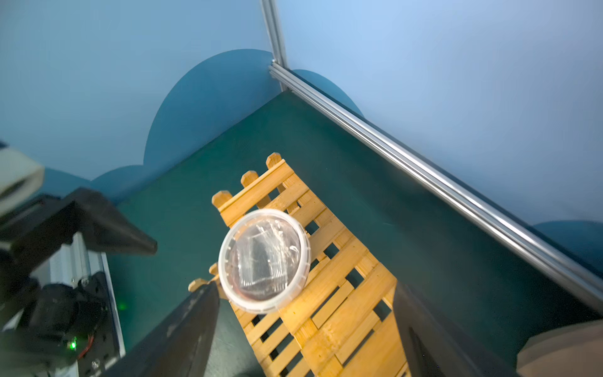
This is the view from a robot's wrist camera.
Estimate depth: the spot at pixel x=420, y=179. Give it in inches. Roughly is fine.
19 inches

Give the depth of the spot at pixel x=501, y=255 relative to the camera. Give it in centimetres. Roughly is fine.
44 centimetres

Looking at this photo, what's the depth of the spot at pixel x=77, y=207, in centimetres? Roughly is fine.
20 centimetres

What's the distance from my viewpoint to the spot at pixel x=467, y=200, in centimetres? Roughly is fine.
43 centimetres

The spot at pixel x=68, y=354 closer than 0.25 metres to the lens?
nope

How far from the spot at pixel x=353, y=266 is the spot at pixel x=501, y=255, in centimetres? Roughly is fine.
43 centimetres

